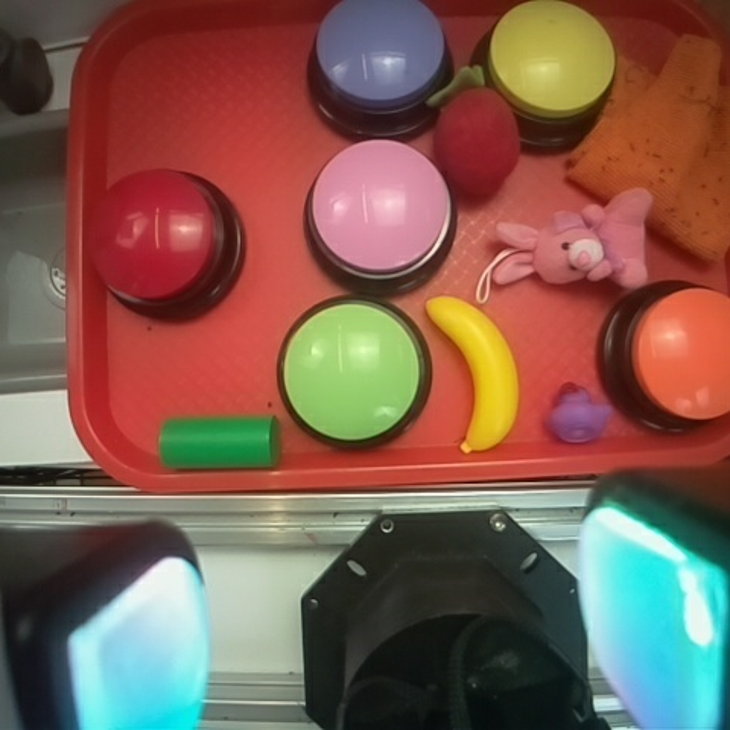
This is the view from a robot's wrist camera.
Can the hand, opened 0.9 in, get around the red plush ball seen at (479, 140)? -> no
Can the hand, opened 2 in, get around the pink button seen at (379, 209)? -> no
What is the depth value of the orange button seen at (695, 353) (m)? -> Close to 0.264 m.
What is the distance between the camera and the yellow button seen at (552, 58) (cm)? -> 27.1 cm, roughly.
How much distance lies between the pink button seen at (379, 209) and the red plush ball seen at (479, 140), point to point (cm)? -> Roughly 6.5 cm in a straight line.
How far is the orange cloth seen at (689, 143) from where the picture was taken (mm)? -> About 275 mm from the camera.
